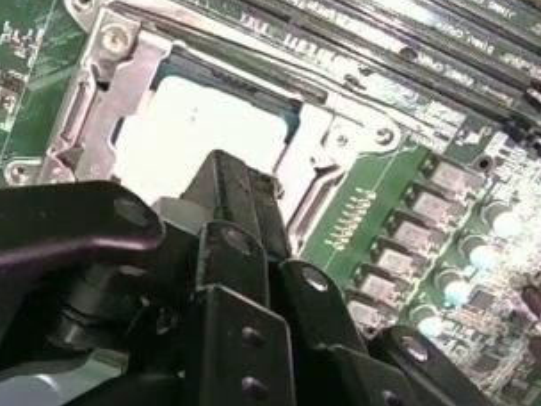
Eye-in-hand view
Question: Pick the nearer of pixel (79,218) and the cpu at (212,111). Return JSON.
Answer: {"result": "pixel (79,218)"}

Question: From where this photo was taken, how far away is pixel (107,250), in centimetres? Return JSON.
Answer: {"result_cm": 10.0}

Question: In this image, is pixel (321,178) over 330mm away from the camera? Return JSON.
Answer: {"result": false}

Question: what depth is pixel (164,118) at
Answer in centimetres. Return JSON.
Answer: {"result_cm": 19.9}

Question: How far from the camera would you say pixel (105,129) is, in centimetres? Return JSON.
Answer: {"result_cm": 20.0}

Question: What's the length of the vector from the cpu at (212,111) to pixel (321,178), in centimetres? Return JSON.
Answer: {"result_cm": 3.9}

